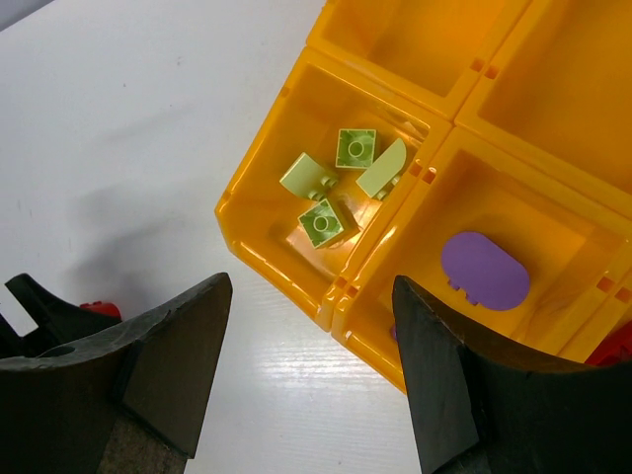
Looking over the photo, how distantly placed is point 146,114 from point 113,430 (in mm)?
428

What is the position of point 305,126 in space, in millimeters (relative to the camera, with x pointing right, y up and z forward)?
(-15, 86, 309)

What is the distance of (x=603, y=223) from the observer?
7.98 inches

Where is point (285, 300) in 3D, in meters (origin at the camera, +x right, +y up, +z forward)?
(-0.035, -0.061, 0.362)

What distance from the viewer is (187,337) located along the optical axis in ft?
0.341

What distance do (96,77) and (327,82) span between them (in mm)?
338

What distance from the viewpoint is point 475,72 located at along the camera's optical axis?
227mm

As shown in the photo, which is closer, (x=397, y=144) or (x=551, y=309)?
(x=551, y=309)

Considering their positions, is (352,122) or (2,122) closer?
(352,122)

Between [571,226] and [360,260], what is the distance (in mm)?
146

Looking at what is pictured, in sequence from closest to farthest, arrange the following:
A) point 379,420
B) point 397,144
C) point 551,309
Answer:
1. point 551,309
2. point 397,144
3. point 379,420

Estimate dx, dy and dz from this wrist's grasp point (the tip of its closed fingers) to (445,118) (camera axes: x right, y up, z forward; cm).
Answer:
(7.9, 8.9, 8.5)

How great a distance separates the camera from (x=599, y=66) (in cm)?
26.6

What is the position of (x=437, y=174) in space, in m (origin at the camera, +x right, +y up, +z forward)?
(0.069, 0.037, 0.235)

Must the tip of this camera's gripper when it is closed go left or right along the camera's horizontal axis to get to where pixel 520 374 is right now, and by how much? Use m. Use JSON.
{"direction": "right", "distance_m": 0.033}

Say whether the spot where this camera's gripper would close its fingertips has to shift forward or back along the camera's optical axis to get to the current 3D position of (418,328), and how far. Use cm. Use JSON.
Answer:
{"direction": "back", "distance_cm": 4.3}

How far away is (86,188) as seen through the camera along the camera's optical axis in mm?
467

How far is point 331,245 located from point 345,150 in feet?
0.268

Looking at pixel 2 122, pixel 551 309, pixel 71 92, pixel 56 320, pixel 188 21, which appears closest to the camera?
pixel 551 309

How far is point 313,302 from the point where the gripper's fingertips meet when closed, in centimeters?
16.0

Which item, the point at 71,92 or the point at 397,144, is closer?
the point at 397,144

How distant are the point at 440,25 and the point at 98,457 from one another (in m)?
0.342

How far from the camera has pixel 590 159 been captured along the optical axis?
0.881 feet

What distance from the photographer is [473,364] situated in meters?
0.070

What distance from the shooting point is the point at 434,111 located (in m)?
0.235

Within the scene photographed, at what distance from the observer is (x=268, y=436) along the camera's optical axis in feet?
1.214

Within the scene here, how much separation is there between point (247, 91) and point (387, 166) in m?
0.175
